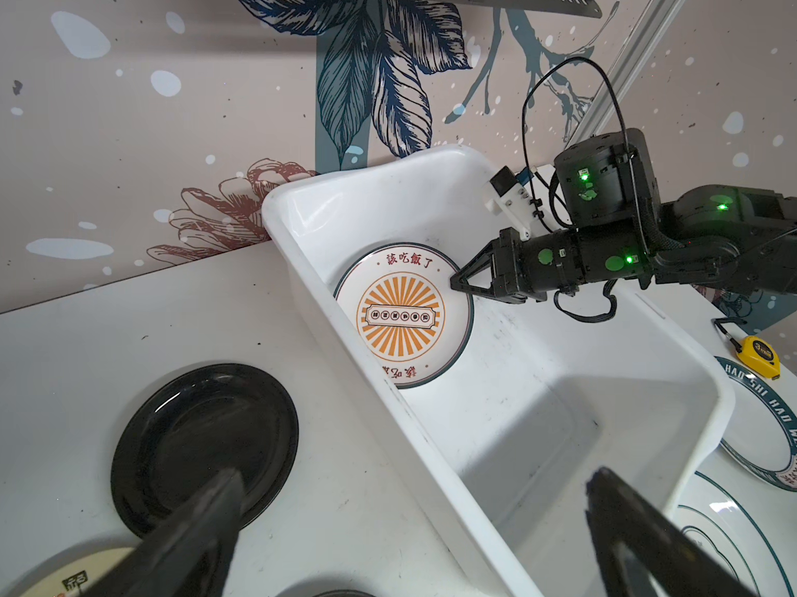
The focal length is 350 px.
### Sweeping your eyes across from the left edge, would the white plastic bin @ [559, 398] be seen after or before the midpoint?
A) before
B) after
B

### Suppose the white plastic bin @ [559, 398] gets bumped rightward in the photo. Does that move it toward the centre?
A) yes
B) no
B

